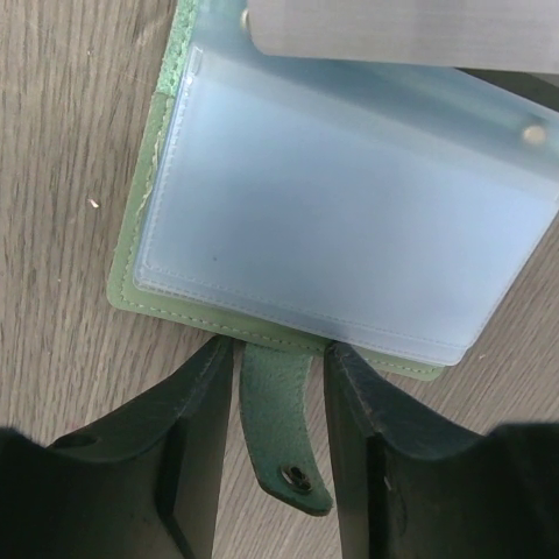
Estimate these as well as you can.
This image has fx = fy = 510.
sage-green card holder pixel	(148, 249)
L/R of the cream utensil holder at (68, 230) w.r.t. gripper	not visible
